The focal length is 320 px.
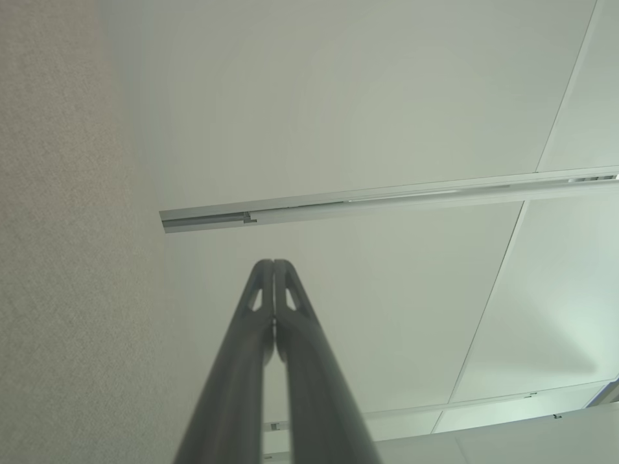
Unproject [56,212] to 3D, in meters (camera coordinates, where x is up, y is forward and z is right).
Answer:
(0.014, 0.198, -0.172)

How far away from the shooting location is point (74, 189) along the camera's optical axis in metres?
0.221

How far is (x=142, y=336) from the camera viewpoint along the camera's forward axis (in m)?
0.312

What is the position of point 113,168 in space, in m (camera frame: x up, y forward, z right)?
(0.062, 0.291, -0.189)

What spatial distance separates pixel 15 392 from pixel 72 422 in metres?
0.058

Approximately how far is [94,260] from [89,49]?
19.6 cm

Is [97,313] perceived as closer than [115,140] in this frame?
Yes

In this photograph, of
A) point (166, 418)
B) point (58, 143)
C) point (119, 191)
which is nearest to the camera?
point (58, 143)

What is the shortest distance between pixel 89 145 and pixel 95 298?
0.129m

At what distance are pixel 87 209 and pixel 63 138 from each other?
55 millimetres

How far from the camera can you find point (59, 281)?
0.193 m

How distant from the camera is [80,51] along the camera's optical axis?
0.254 metres

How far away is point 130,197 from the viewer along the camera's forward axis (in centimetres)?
32.5

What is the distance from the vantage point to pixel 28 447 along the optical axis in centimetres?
15.6

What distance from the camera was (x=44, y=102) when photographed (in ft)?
0.649

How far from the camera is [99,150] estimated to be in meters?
0.267

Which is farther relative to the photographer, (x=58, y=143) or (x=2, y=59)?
(x=58, y=143)

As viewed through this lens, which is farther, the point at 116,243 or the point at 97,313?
the point at 116,243

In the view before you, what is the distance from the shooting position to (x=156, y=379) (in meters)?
0.337

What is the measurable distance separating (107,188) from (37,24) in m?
0.129

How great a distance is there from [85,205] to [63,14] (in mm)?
156

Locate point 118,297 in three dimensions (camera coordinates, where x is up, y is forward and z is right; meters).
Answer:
(-0.059, 0.269, -0.172)

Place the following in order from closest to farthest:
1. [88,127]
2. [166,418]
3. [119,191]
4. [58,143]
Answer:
[58,143], [88,127], [119,191], [166,418]
